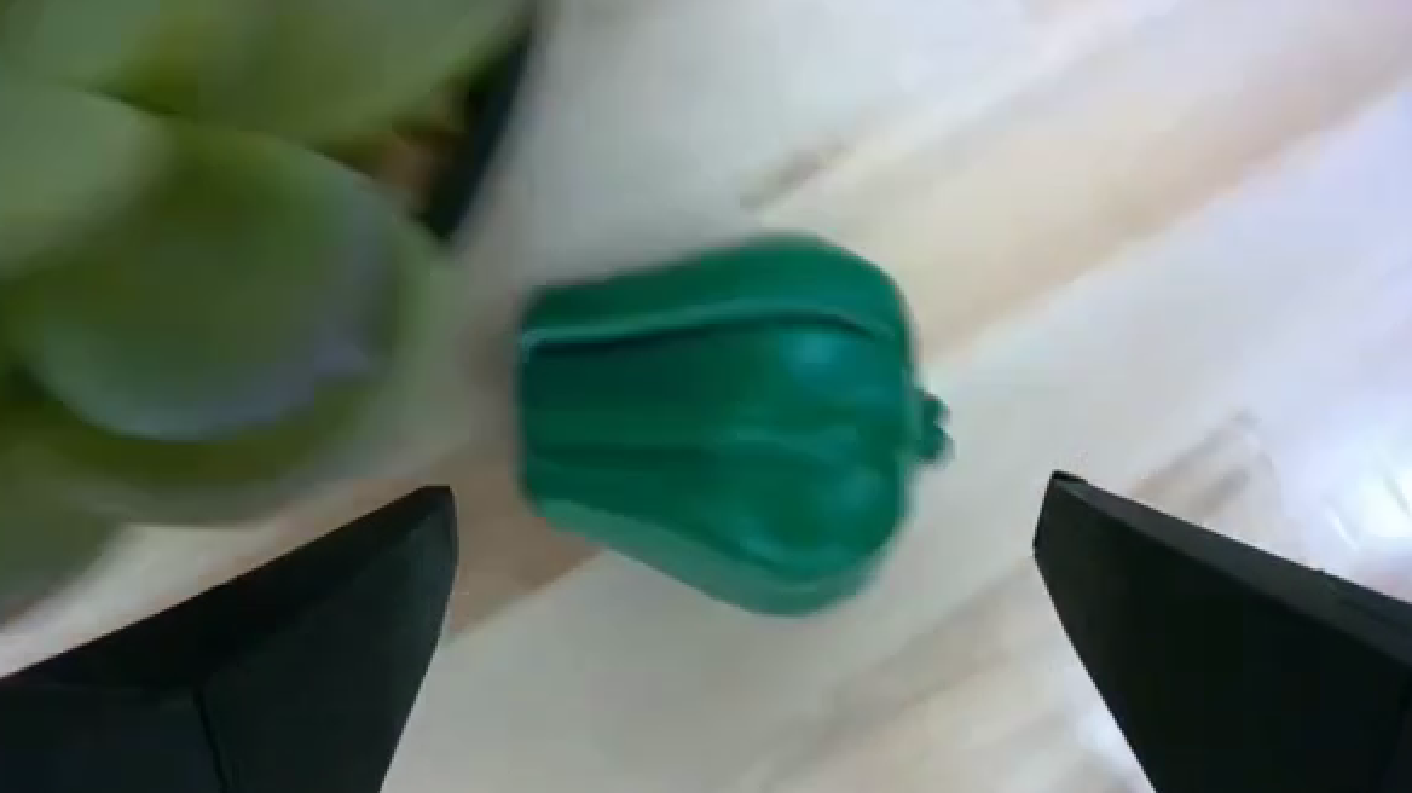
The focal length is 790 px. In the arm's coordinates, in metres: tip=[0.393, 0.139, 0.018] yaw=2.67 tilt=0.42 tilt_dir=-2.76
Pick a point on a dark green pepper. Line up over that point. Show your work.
Dark green pepper: pixel (721, 421)
Going straight down, the gripper lands at: (742, 517)
Offset right in the picture ≈ -0.007 m
Offset up in the picture ≈ 0.014 m
Picture right, in the arm's axes = (cos(yaw), sin(yaw)) = (cos(2.67), sin(2.67)) = (-0.891, 0.454)
Picture up, in the arm's axes = (-sin(yaw), cos(yaw)) = (-0.454, -0.891)
Move = offset right × picture right + offset up × picture up = -0.007 × (-0.891, 0.454) + 0.014 × (-0.454, -0.891) = (0.000, -0.016) m
Goal = tip + move = (0.393, 0.139) + (0.000, -0.016) = (0.393, 0.123) m
Distance to move = √(0.000² + (-0.016)²) = 0.016 m
Lined up before moving (within 0.02 m)? 0.016 < 0.02, so yes
